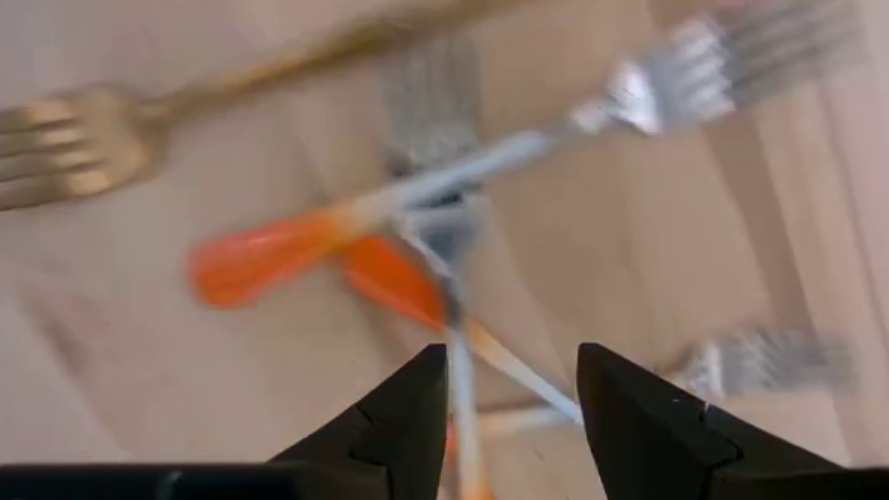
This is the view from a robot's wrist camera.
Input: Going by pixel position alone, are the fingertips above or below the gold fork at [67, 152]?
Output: Below.
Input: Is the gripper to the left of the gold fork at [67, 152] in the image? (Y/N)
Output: N.
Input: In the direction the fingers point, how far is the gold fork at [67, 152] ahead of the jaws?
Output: 4.2 cm.
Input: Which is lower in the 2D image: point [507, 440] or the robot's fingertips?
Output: Point [507, 440].
